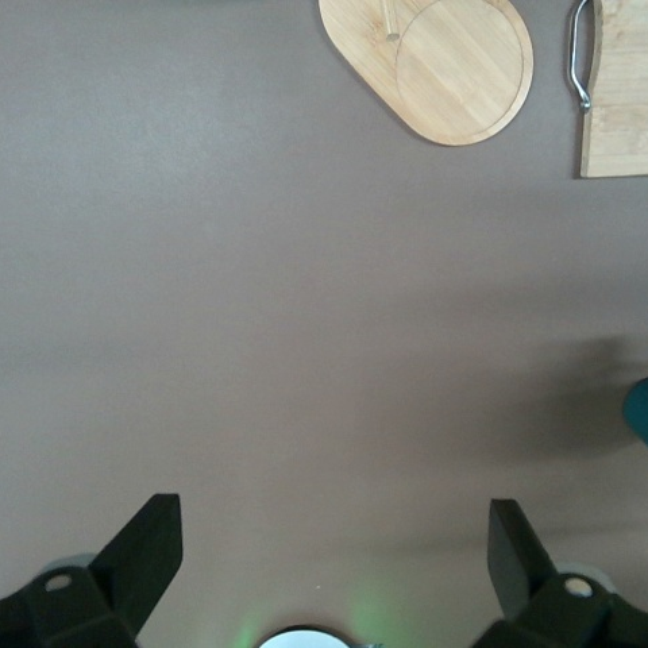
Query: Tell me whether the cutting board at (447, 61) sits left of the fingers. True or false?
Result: false
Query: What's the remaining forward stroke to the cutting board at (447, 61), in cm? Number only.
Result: 34.0
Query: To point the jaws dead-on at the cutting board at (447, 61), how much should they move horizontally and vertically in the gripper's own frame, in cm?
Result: right: 8.2; up: 28.0
